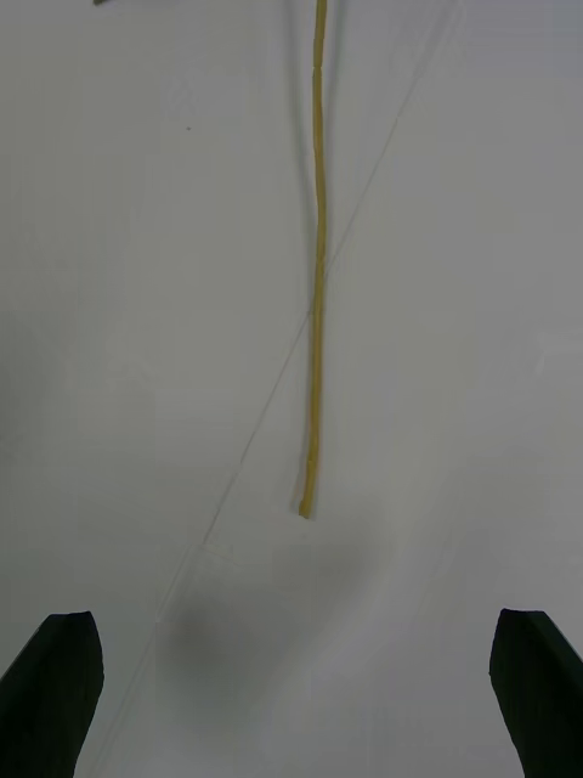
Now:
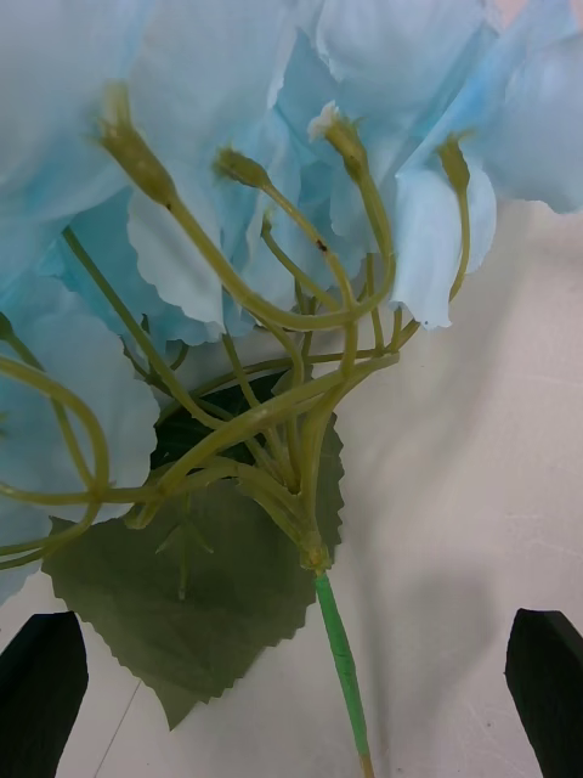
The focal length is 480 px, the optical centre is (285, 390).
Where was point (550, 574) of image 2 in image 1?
[489, 547]
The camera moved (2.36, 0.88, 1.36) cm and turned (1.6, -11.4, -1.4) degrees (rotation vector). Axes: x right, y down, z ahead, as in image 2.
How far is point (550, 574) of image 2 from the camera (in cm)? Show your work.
In image 1: (489, 547)
Lens distortion: small
Corrected for the turn = (489, 547) rotated by (-1.6, 11.4, 1.4) degrees = (612, 588)
Shift in x = 612 - 550 = 62 px
Pixels from centre = 612 - 285 = 327 px
Depth = (focal length * move right - pixels from centre * move ahead) / shift = (480 * 2.36 - 327 * 1.36) / 62 = (1132.8 - 444.72) / 62 = 688.08 / 62 = 11.1 cm
